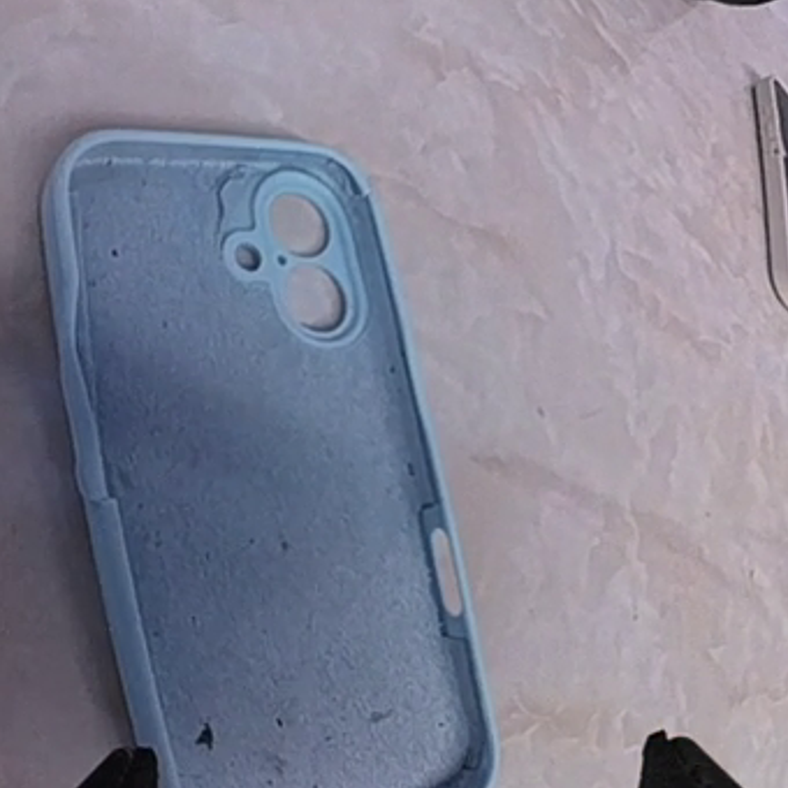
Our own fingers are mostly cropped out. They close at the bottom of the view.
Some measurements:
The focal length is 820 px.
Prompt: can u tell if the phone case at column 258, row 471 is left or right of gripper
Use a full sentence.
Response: In this image, the phone case at column 258, row 471 sits on the gripper's left.

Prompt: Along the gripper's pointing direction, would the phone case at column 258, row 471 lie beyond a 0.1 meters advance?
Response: Nope

